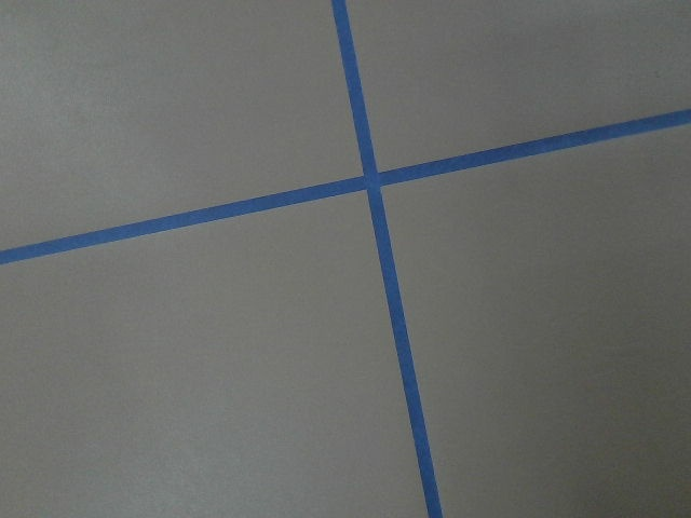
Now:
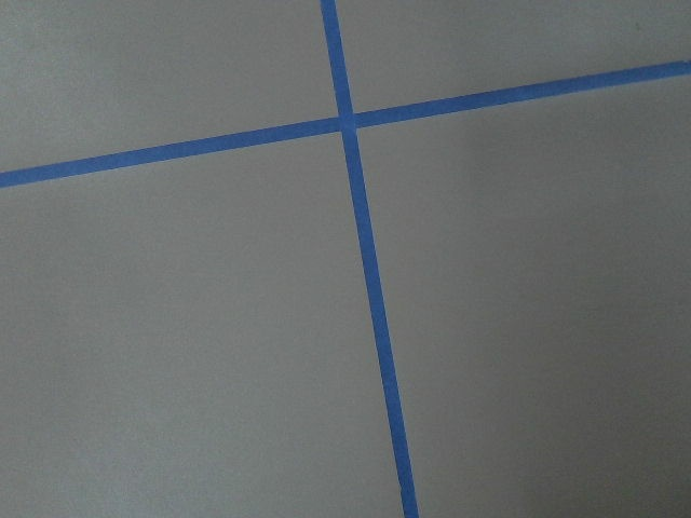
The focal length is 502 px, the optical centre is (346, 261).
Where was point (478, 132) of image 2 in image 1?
[500, 185]
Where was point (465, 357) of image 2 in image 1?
[494, 404]
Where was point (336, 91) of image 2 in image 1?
[361, 151]
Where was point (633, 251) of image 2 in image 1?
[660, 297]
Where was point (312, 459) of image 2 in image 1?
[348, 502]
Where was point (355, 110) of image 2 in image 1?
[380, 169]
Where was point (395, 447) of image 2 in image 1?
[427, 491]
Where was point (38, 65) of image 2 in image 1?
[89, 139]
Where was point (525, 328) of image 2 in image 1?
[553, 375]
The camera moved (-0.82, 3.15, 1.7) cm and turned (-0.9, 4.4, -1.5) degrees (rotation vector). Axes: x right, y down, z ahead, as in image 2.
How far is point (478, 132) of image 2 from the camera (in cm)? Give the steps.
In image 1: (500, 185)
Lens distortion: small
Without the rotation = (500, 185) rotated by (0.9, -4.4, 1.5) degrees = (461, 182)
Shift in y = 182 - 132 = 50 px
Pixels from centre = 182 - 261 = -79 px
Depth = (focal length * move down - pixels from centre * move ahead) / shift = (502 * 3.15 - (-79) * 1.7) / 50 = (1581.3 - (-134.3)) / 50 = 1715.6 / 50 = 34.3 cm
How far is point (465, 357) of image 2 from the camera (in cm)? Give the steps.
In image 1: (494, 404)
Lens distortion: small
Without the rotation = (494, 404) rotated by (0.9, -4.4, 1.5) degrees = (449, 396)
Shift in y = 396 - 357 = 39 px
Pixels from centre = 396 - 261 = 135 px
Depth = (focal length * move down - pixels from centre * move ahead) / shift = (502 * 3.15 - 135 * 1.7) / 39 = (1581.3 - 229.5) / 39 = 1351.8 / 39 = 34.7 cm
